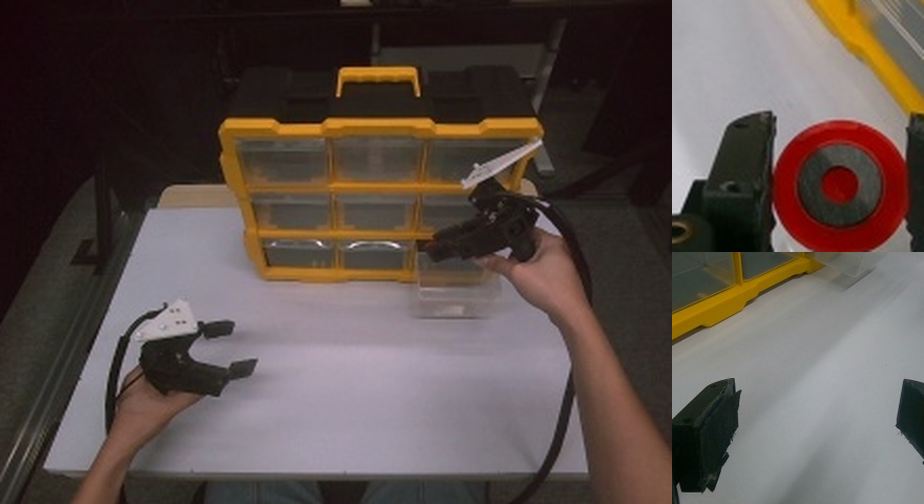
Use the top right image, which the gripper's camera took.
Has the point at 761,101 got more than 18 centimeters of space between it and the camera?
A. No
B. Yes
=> B. Yes
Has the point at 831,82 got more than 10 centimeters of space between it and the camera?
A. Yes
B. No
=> A. Yes
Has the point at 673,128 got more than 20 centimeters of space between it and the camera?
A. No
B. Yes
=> B. Yes
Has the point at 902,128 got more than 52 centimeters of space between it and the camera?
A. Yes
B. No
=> B. No
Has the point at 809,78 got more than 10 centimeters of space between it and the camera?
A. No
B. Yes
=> B. Yes
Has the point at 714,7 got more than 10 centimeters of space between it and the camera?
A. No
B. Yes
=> B. Yes
